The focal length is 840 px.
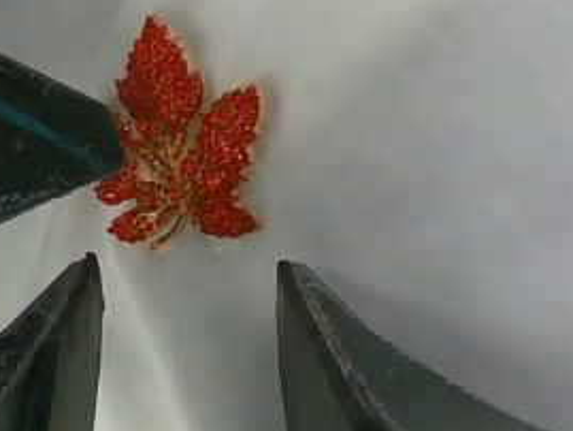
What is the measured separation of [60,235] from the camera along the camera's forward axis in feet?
0.607

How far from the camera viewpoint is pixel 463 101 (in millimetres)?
140

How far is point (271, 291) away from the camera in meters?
0.153

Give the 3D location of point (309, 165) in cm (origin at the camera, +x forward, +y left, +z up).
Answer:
(15.3, -0.4, 0.9)

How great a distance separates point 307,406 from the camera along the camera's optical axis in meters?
0.110

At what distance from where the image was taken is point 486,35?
138 millimetres

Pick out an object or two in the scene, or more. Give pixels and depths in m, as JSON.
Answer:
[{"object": "brooch", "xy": [179, 165], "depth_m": 0.167}]

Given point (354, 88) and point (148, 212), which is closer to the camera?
point (354, 88)

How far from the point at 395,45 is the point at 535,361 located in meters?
0.057

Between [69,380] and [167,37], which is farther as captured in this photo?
[167,37]

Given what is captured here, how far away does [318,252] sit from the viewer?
152mm

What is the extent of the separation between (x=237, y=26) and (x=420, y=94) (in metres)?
0.040

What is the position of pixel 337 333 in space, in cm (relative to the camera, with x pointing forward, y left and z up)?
(10.8, -0.6, -1.5)

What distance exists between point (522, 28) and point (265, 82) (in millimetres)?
48

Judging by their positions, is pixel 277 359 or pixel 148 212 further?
pixel 148 212

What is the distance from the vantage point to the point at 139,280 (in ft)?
0.565

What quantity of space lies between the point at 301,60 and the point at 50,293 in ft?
0.209

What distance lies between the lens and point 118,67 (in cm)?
17.5
